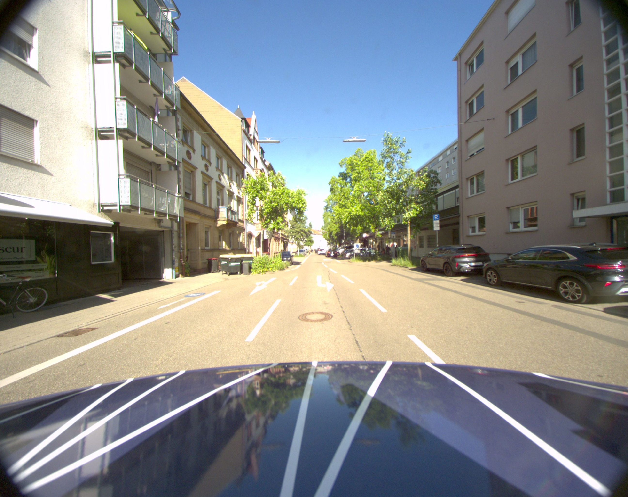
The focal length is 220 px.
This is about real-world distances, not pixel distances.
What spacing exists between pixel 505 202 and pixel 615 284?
31.3 feet

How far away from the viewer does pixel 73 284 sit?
7.38 meters

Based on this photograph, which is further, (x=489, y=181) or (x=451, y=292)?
(x=489, y=181)

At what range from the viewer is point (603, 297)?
5.14 meters

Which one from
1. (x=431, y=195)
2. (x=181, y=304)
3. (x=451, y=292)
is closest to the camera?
(x=181, y=304)

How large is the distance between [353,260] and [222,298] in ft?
62.3

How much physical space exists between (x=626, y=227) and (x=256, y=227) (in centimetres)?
2886

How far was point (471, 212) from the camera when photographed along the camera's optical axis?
1559 centimetres

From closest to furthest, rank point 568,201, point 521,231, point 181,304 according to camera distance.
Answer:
point 181,304, point 568,201, point 521,231

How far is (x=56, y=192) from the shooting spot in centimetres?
699

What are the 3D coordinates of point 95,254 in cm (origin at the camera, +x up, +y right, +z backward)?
(-12, -826, -827)

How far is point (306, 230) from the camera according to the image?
39.5 m

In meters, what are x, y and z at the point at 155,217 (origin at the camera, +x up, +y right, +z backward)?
(1.47, -7.01, -9.65)

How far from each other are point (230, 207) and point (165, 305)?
39.7ft

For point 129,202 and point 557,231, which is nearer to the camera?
point 129,202

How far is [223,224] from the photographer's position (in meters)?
17.7

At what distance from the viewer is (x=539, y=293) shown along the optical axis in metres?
7.40

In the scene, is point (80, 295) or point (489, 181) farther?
point (489, 181)

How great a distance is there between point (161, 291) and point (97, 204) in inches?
159

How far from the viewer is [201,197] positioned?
1583cm

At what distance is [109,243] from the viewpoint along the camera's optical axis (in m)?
8.81

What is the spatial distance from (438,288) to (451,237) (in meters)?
20.2

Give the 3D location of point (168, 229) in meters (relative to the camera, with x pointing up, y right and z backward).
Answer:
(1.17, -8.14, -12.23)
